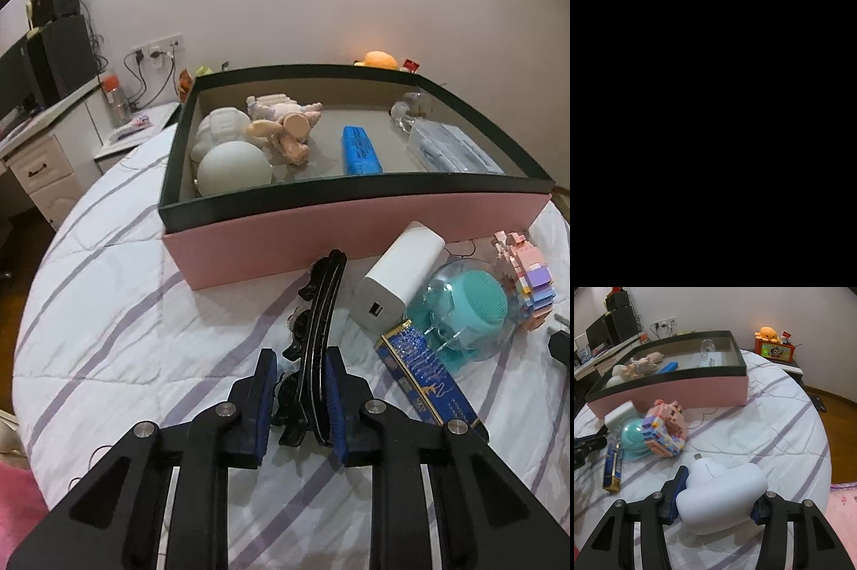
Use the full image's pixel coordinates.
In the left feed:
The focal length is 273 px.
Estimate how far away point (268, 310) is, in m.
0.14
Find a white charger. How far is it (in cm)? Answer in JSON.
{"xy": [396, 278], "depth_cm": 11.0}
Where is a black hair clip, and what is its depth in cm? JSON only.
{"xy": [321, 313], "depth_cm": 11.8}
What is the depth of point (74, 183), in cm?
69.0
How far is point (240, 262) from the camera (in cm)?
13.4
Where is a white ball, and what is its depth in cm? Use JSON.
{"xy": [233, 170], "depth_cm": 14.4}
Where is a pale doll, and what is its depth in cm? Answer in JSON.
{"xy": [286, 128], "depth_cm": 15.2}
